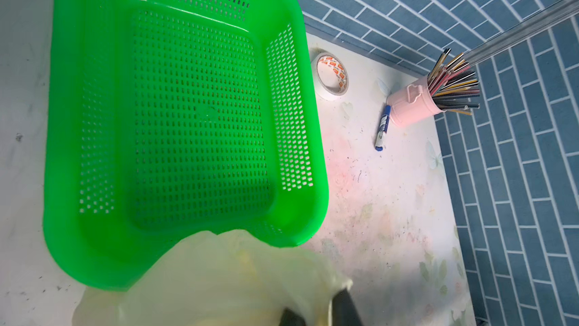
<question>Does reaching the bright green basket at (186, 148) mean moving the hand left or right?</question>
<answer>Confirmed: left.</answer>
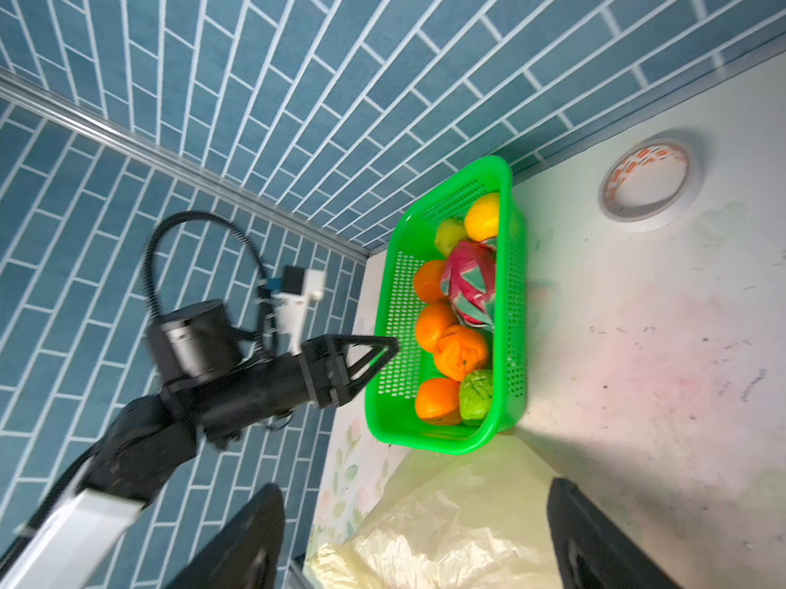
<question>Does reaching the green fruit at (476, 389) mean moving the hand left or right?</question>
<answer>Confirmed: right.</answer>
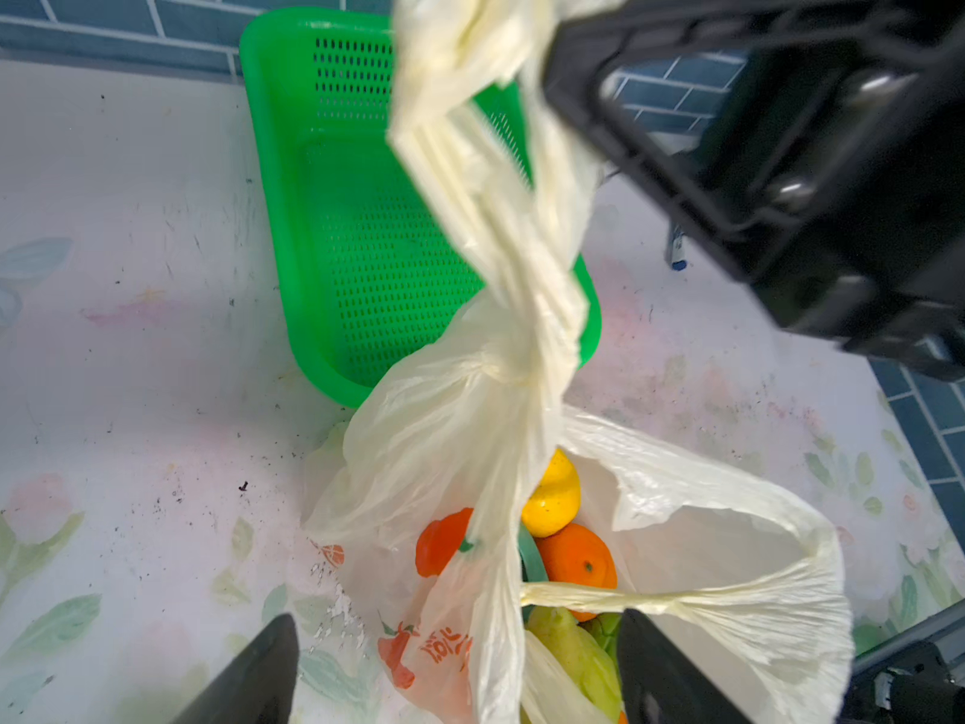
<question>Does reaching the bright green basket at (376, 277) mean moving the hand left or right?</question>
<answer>Confirmed: left.</answer>
